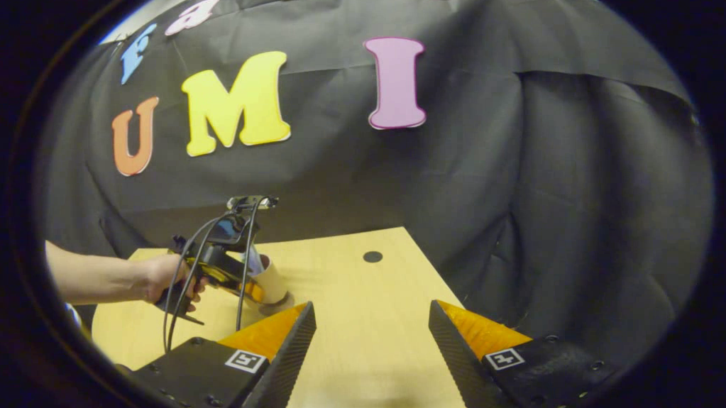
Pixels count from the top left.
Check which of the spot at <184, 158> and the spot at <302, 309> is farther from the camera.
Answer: The spot at <184, 158>.
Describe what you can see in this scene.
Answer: A light wooden table stands in front of a black cloth backdrop decorated with colourful letters. On the left, a person's hand holds a black device with cables near a cup-like container on the table. The two jaws of a gripper, with orange parts and black-and-white markers, reach in from the bottom of the view.
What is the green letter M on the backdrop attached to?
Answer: The letter M is yellow, not green, and it is on a black cloth backdrop.
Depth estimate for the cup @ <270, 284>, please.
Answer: Around 41.3 cm.
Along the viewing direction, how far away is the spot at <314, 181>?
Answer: Around 67.4 cm.
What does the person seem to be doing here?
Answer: The person seems to be using a hand-held gripper device to handle a cup-like container on the table.
